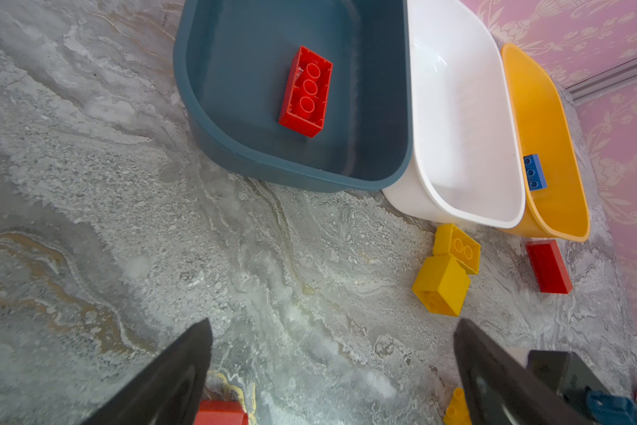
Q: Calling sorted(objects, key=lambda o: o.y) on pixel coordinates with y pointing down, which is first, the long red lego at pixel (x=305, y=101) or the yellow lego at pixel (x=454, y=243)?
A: the long red lego
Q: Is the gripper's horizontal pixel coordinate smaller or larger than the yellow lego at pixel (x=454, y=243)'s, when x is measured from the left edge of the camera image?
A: smaller
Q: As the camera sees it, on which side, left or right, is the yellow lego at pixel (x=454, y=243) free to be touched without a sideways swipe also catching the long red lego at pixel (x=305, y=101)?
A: right
